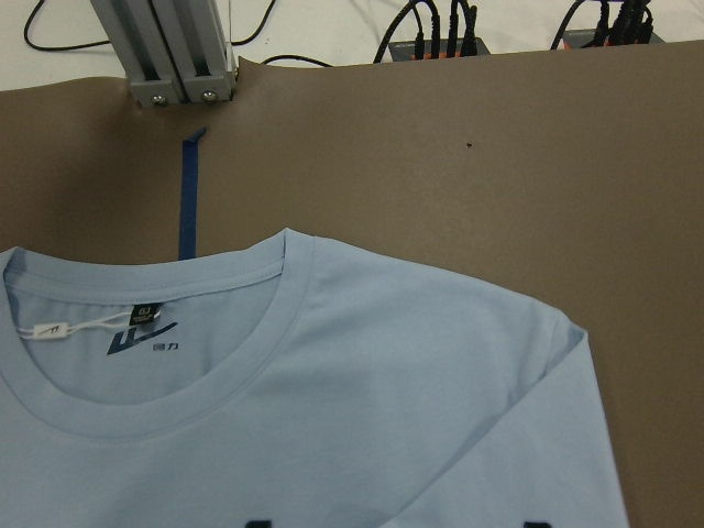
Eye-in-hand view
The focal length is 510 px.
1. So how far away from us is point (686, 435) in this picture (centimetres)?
Roughly 27.0 centimetres from the viewpoint.
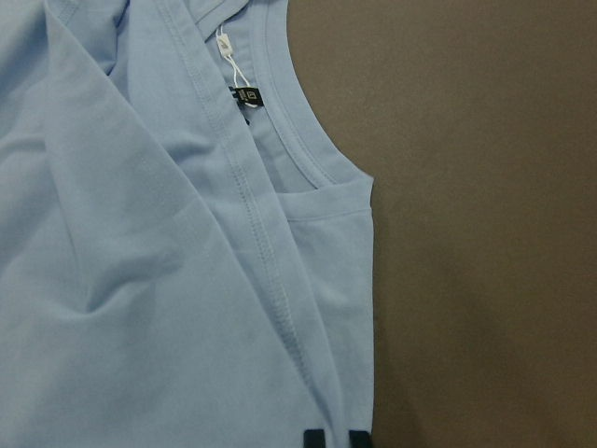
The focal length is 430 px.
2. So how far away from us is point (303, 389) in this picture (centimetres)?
Roughly 18.9 centimetres from the viewpoint.
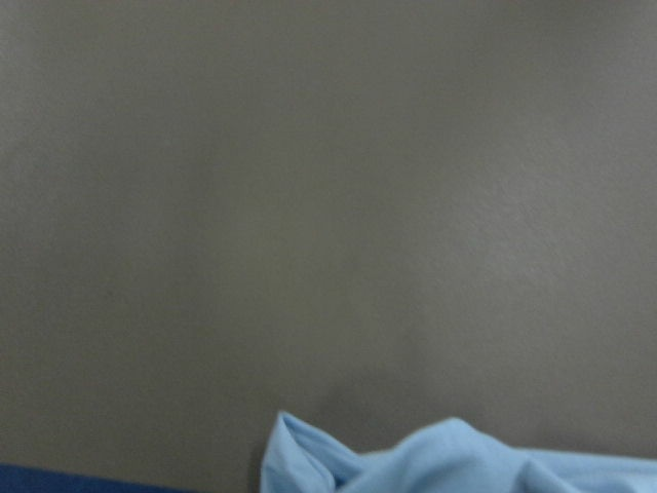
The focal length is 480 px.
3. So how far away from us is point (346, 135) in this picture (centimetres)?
Roughly 21.0 centimetres from the viewpoint.
